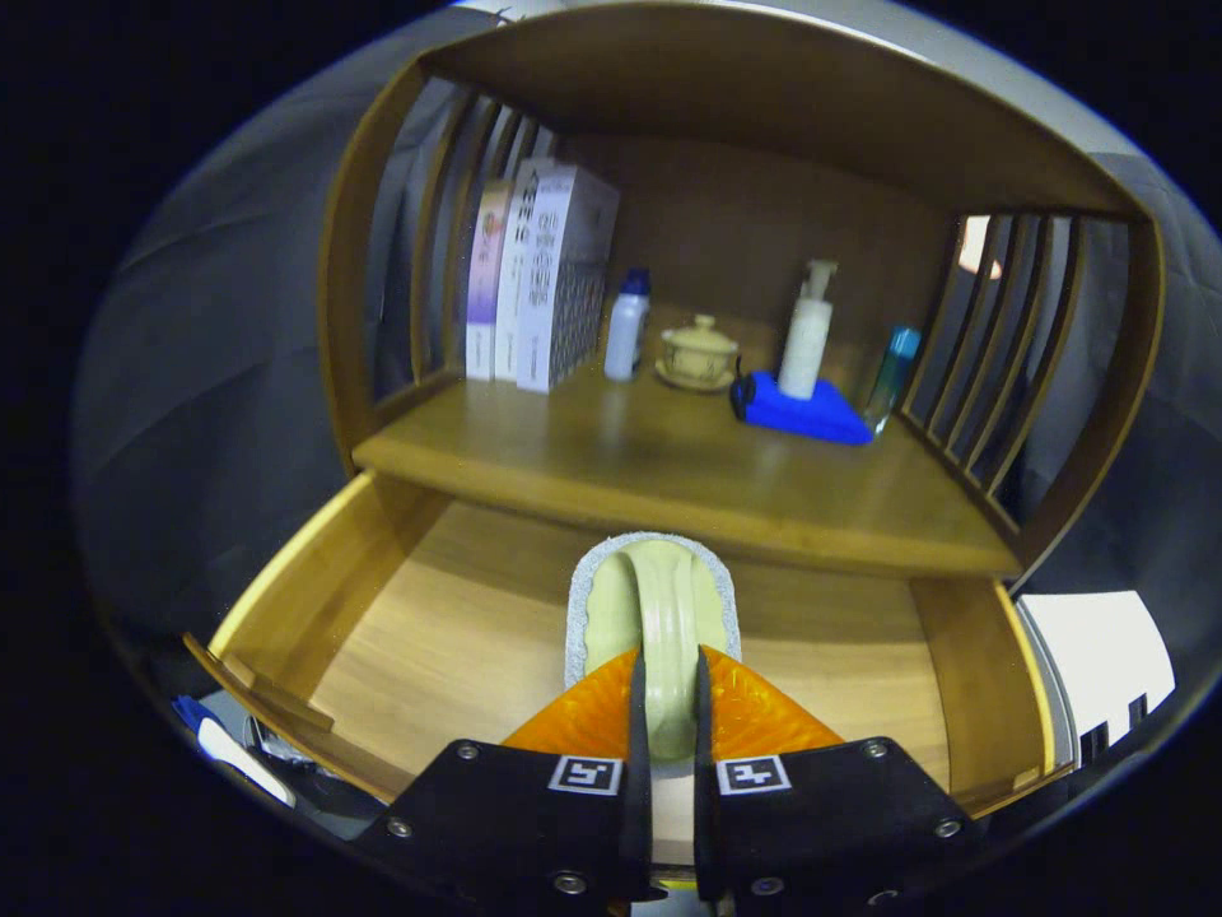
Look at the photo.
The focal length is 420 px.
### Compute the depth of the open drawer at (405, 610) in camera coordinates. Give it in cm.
About 26 centimeters.

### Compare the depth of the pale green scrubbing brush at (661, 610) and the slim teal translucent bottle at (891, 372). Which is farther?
The slim teal translucent bottle is further away.

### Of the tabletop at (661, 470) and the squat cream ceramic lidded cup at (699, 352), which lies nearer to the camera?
The tabletop is the nearer one.

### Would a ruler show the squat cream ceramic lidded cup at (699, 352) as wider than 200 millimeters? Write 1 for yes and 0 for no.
0

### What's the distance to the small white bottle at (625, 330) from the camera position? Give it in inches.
It's 15 inches away.

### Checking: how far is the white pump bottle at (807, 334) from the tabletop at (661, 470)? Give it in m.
Roughly 0.26 meters.

